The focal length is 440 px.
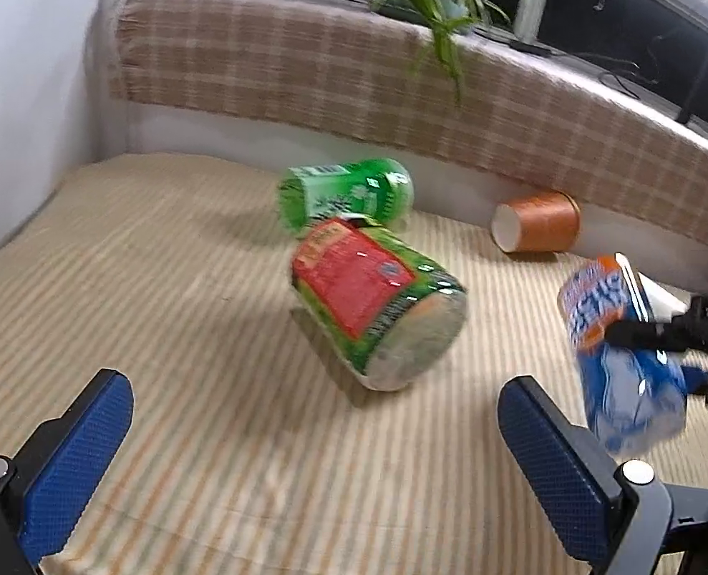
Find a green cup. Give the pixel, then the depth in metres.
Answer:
(346, 194), 0.382 metres

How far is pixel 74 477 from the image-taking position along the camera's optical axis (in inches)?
2.84

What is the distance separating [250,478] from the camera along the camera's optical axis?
0.705 feet

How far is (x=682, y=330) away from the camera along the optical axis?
18.3 cm

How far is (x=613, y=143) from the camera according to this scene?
16.85 inches

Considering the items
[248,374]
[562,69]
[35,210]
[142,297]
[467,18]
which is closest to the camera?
[248,374]

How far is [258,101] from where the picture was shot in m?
0.439

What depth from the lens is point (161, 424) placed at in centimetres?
22.4

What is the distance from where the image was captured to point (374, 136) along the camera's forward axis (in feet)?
1.493

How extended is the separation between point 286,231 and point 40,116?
0.293 metres

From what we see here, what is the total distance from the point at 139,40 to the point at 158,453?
43.3 centimetres

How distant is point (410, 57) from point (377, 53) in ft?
0.111

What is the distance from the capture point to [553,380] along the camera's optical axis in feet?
1.058

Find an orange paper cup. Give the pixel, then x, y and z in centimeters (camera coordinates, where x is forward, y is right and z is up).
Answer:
(535, 222), at (42.8, 19.0, 6.5)

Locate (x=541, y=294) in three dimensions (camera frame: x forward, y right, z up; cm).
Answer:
(41.3, 18.8, -0.9)

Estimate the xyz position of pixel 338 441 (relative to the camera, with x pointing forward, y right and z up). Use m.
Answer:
(0.246, -0.007, -0.090)

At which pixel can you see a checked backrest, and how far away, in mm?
(381, 86), 422 mm

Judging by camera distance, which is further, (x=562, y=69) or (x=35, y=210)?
(x=562, y=69)

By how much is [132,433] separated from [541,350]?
31.1 cm

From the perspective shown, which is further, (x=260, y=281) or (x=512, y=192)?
(x=512, y=192)
